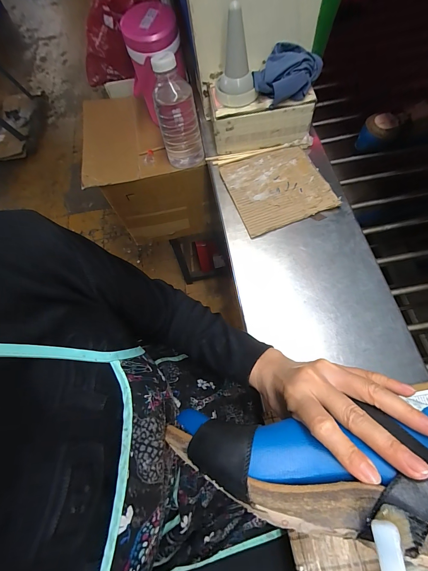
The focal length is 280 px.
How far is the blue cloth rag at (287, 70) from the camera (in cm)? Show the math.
Edge pixels: (315, 53), (271, 106)
True size ≈ 12.4 cm
Apparent size = √((315 - 271)² + (106 - 53)²) = 69 px
Distance = focal length · true size / apparent size = 280 · 12.4 / 69 = 50.3 cm
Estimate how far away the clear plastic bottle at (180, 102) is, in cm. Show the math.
Edge pixels: (164, 51), (187, 168)
True size ≈ 27.1 cm
Apparent size = √((187 - 164)² + (168 - 51)²) = 119 px
Distance = focal length · true size / apparent size = 280 · 27.1 / 119 = 63.8 cm
